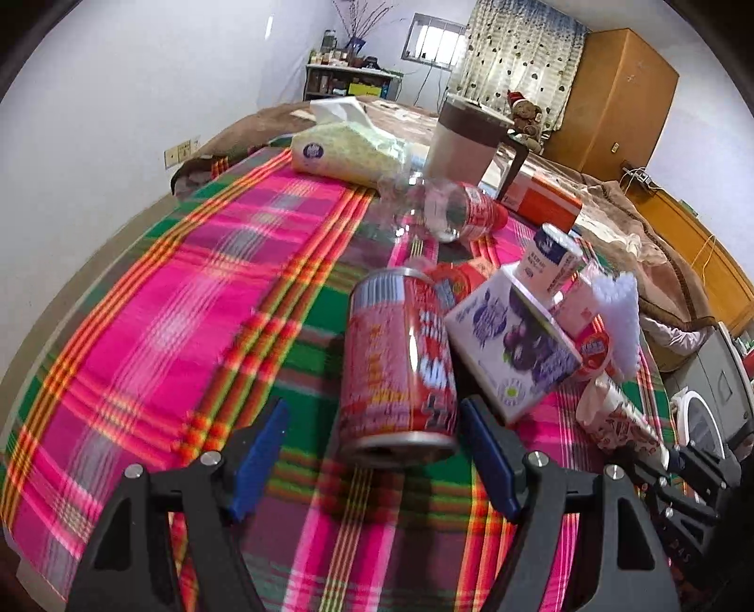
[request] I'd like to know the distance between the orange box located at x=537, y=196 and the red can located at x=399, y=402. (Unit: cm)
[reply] around 39.1 cm
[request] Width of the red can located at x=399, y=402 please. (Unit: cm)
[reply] around 4.4 cm
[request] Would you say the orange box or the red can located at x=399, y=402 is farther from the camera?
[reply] the orange box
